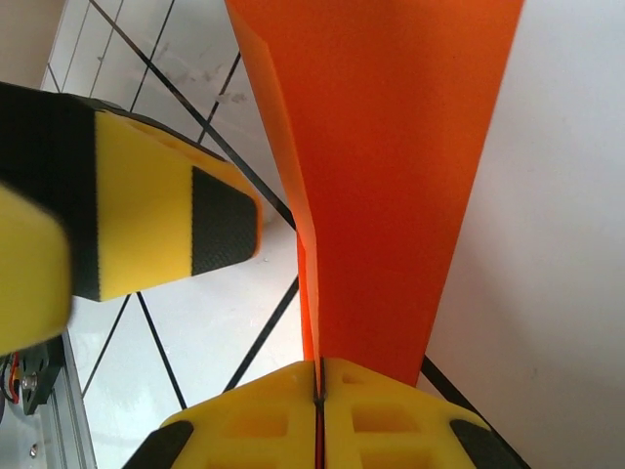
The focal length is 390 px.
- How far does the surface at 532,21 lie from the point of view of this shot? Roughly is fine. Tell me briefly.
- Estimated at 9 cm.
- When you look at this photo, can you tell me which of the two, the surface at 230,284 or the surface at 37,150, is positioned farther away from the camera that took it? Tell me briefly.
- The surface at 230,284 is more distant.
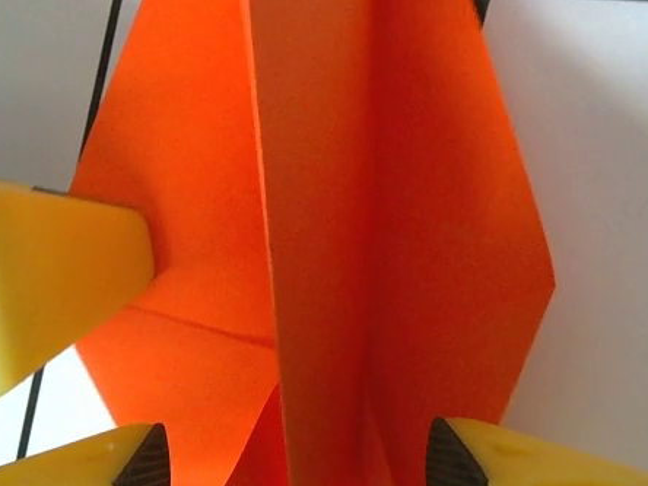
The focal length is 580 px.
- How far does the surface at 456,330 lie from the point of view of this shot? Roughly is fine. Tell me briefly.
- Estimated at 11 cm.
- When you look at this photo, can you tell me which of the two, the surface at 2,231 or the surface at 72,132, is positioned farther away from the camera that took it? Tell me briefly.
- The surface at 72,132 is more distant.
